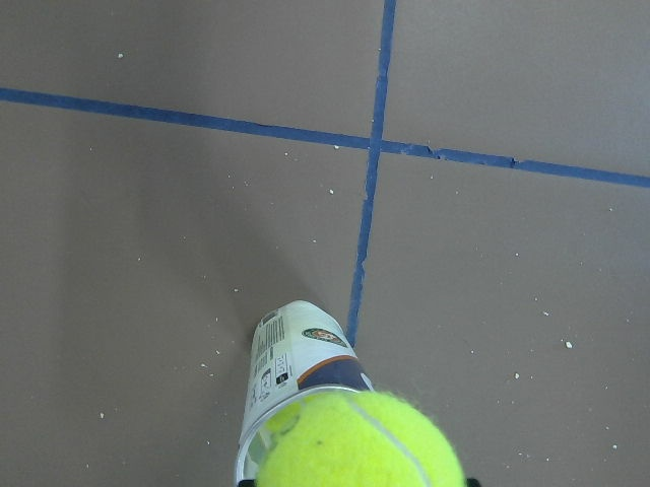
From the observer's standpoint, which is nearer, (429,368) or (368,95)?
(368,95)

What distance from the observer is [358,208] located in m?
0.402

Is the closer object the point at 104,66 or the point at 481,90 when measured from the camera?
the point at 104,66

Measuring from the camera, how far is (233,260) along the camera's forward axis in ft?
1.290

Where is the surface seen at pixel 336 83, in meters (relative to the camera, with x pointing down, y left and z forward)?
(-0.135, -0.009, 0.391)

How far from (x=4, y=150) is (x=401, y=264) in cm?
33.1

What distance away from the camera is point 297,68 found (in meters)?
0.386

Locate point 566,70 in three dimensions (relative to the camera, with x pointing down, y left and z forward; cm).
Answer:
(-15.5, -21.1, 41.4)

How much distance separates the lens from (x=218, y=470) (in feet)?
1.338

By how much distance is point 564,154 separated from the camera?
0.421m

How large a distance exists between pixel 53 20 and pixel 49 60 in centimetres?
3.0

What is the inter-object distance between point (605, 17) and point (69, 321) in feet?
1.726

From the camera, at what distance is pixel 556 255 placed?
0.428 meters

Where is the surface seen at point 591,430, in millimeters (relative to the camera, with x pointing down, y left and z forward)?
(176, -253, 448)

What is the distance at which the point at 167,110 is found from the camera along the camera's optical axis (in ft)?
1.237

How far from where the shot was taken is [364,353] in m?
0.414

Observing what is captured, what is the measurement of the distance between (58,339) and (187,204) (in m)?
0.151

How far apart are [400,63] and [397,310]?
0.692 ft

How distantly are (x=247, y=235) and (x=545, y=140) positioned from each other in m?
0.275

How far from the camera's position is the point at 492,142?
412mm

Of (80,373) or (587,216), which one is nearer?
(80,373)
